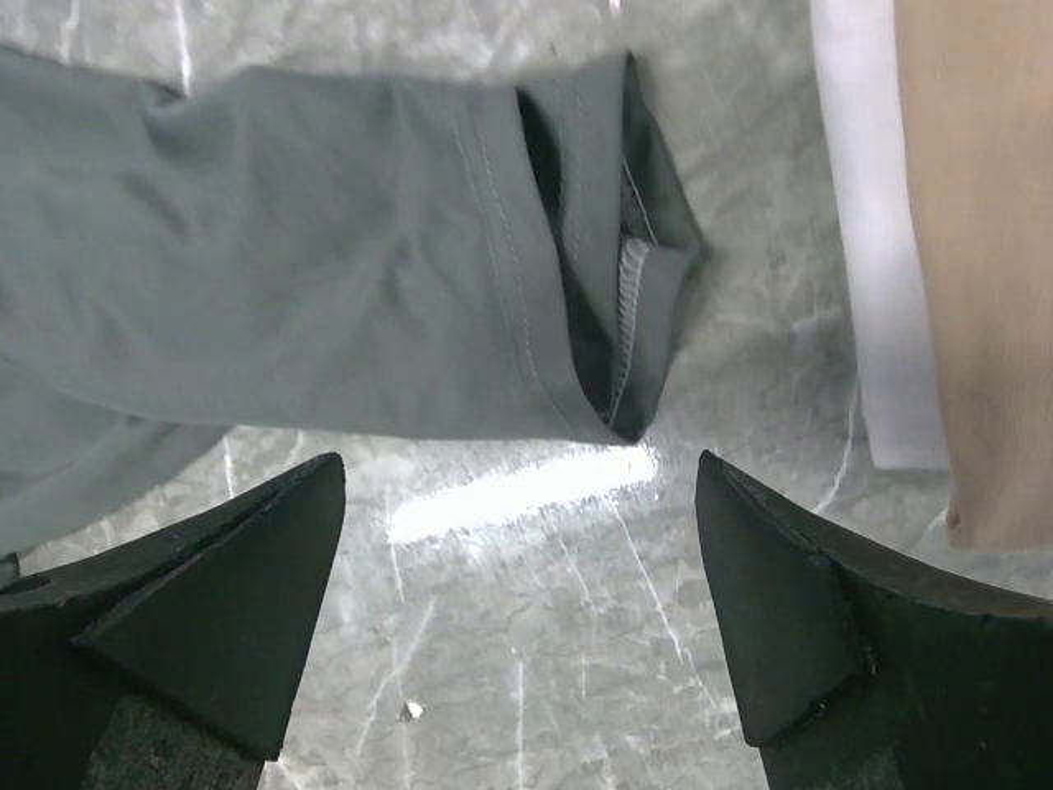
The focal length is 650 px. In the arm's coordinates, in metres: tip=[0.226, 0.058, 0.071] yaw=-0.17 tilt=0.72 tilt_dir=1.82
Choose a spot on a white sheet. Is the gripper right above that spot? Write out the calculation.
White sheet: at (864, 247)
Spot straight below the gripper: (580, 418)
Gap right in the picture ≈ 0.071 m
Gap up in the picture ≈ 0.051 m
Picture right, in the arm's axes = (cos(yaw), sin(yaw)) = (cos(-0.17), sin(-0.17)) = (0.986, -0.169)
Picture up, in the arm's axes = (-sin(yaw), cos(yaw)) = (0.169, 0.986)
Move = gap right × picture right + gap up × picture up = 0.071 × (0.986, -0.169) + 0.051 × (0.169, 0.986) = (0.079, 0.038) m
New position = tip + move = (0.226, 0.058) + (0.079, 0.038) = (0.305, 0.096) m
Length of the move = √(0.079² + 0.038²) = 0.088 m
Lined up (within 0.02 m)? 0.088 ≥ 0.02, so no
